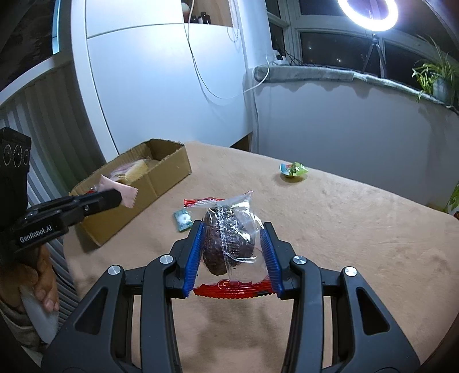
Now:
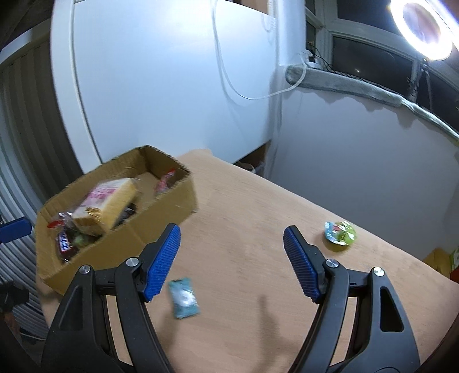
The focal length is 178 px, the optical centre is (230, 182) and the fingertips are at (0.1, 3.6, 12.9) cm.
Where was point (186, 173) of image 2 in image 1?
[180, 146]
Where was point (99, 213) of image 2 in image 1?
[125, 176]
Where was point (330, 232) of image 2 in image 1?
[284, 169]
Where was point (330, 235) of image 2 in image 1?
[284, 171]
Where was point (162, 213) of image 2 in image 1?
[167, 171]
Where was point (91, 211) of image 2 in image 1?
[119, 175]
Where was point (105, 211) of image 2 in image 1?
[128, 176]
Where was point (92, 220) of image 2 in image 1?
[119, 181]
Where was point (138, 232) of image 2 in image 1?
[151, 182]
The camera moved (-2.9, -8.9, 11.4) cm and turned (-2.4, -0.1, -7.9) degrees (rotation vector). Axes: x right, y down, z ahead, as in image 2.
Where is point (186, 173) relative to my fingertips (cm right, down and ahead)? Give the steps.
Same point in image 1: (180, 146)
Lens distortion: small
Corrected for the turn = (180, 146) rotated by (2.4, 0.1, 7.9) degrees = (186, 132)
Disparity in y = 132 - 173 = -41 px
Pixels from centre = 132 - 182 = -50 px
Depth = (focal length * move down - pixels from centre * move ahead) / disparity = (178 * (-8.9) - (-50) * 11.4) / (-41) = (-1584.2 - (-570)) / (-41) = -1014.2 / (-41) = 24.7 cm
Right of the camera = (x - centre x) * depth / focal length = (186 - 230) * 24.7 / 178 = -6.1 cm
Down from the camera = (y - centre y) * depth / focal length = (173 - 182) * 24.7 / 178 = -1.2 cm
From the fingertips = (right, down, depth) - fingertips = (-6.1, -1.2, 24.7) - (0.1, 3.6, 12.9) = (-6.2, -4.8, 11.8) cm
Between the fingers? no
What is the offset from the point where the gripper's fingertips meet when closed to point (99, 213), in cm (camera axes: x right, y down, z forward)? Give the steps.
Same point in image 1: (125, 176)
Lens distortion: too large to triangulate
Depth by eye ~ 17.6 cm
Right of the camera ~ -16.3 cm
Down from the camera ~ 4.0 cm
From the fingertips = (right, down, depth) - fingertips = (-16.3, 4.0, 17.6) - (0.1, 3.6, 12.9) = (-16.4, 0.4, 4.7) cm
Between the fingers? no
